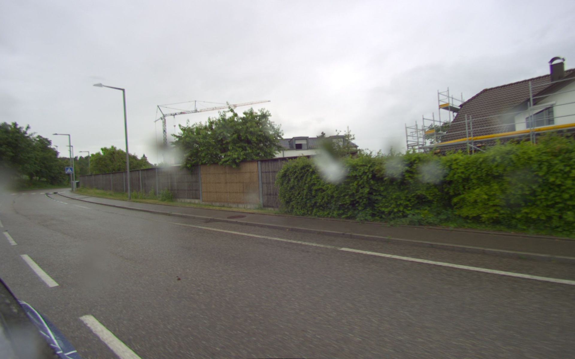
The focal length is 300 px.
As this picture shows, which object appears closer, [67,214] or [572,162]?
[572,162]

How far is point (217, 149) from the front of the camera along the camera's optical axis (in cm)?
1702

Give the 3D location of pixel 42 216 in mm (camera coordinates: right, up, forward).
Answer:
(-11978, -1840, 14880)

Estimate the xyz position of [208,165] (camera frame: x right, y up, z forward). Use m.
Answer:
(-4.54, 0.78, 18.12)

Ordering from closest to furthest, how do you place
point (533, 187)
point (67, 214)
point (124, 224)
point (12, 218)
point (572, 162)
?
point (572, 162) < point (533, 187) < point (124, 224) < point (12, 218) < point (67, 214)

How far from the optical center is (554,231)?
279 inches

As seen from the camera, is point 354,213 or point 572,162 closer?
point 572,162

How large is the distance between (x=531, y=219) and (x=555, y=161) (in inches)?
58.2

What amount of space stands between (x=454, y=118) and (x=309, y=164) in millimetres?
17449

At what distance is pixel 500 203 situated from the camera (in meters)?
7.67

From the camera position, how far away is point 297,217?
11.3 meters

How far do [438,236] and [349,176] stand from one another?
3.17 metres

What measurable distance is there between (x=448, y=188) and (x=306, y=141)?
96.5 feet

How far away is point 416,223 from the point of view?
8.68m

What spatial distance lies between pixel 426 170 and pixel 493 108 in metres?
14.9

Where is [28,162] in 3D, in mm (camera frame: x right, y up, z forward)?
(-46385, 2875, 54490)

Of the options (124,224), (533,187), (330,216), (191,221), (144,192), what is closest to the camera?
(533,187)

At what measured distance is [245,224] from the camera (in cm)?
1074

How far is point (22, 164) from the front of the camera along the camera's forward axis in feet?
187

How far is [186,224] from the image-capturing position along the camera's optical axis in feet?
37.5

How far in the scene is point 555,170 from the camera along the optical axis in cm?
691

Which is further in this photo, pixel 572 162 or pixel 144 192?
pixel 144 192

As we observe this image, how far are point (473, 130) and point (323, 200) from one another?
42.9ft
